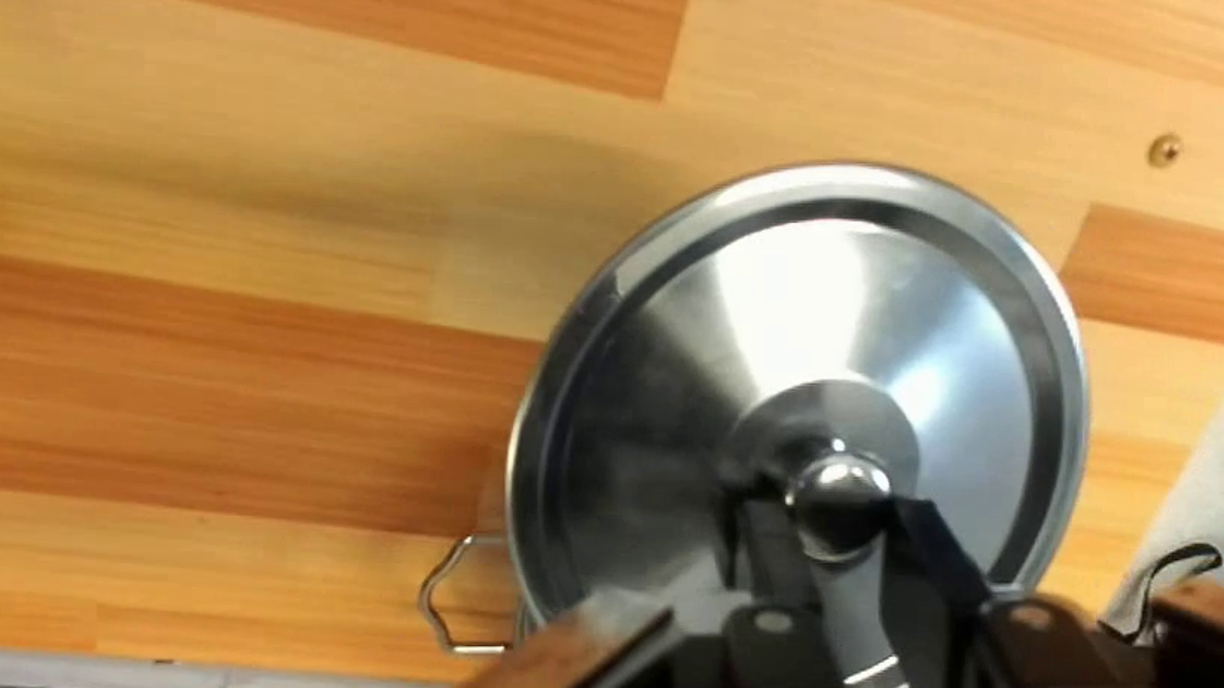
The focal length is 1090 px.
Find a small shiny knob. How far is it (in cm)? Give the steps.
Location: (836, 491)
Edge pixels: (823, 455), (862, 553)
Size in pixels = sqrt((862 - 823)^2 + (553 - 455)^2) = 105 px
Physical size: about 1.7 cm
Depth = focal length * physical size / size in pixels = 1090 * 1.7 / 105 = 17.6 cm
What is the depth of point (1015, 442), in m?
0.196
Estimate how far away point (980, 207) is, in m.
0.176
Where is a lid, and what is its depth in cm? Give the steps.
Location: (823, 332)
Edge pixels: (524, 402), (1082, 365)
Size in pixels = sqrt((1082 - 524)^2 + (402 - 365)^2) = 559 px
Physical size: about 9.8 cm
Depth = focal length * physical size / size in pixels = 1090 * 9.8 / 559 = 19.1 cm
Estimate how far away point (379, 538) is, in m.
0.283
